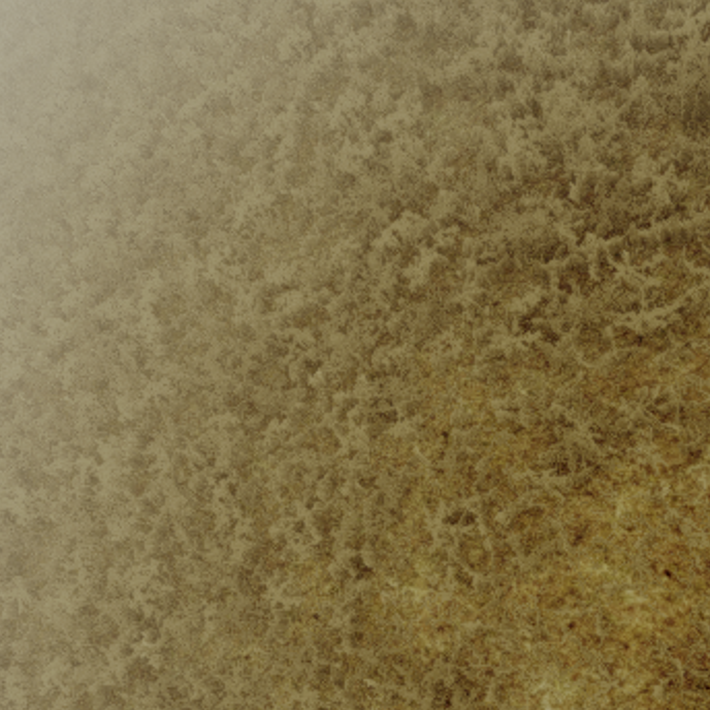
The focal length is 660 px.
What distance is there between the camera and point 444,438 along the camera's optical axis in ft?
24.6

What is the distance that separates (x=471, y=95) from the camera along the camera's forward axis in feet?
30.4

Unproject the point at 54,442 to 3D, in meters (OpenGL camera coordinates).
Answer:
(-4.74, -1.40, -9.86)

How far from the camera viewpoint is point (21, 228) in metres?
12.3

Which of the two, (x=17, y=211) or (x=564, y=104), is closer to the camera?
(x=564, y=104)

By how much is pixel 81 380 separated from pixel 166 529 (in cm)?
299

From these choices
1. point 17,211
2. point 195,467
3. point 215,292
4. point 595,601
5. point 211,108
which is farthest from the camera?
point 17,211

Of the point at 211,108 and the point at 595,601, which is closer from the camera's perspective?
the point at 595,601

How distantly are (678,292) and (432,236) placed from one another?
268 centimetres

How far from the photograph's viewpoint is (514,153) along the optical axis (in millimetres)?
8132

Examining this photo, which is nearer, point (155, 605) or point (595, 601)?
point (595, 601)

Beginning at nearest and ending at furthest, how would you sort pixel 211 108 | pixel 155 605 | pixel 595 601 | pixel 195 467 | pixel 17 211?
pixel 595 601, pixel 155 605, pixel 195 467, pixel 211 108, pixel 17 211

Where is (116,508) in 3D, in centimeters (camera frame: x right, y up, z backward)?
(-326, -211, -856)

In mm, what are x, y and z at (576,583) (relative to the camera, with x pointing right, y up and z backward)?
(2075, -2195, -6448)

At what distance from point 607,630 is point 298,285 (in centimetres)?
555

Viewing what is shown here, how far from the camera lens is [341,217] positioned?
9.34 meters

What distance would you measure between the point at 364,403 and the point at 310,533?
1628 millimetres

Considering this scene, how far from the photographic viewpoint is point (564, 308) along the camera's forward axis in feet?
24.0

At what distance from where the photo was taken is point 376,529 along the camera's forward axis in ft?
22.9

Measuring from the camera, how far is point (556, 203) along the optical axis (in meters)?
7.83

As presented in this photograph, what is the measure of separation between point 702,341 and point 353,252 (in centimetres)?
423

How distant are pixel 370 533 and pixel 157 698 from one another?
317cm

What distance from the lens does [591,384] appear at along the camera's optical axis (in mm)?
7155
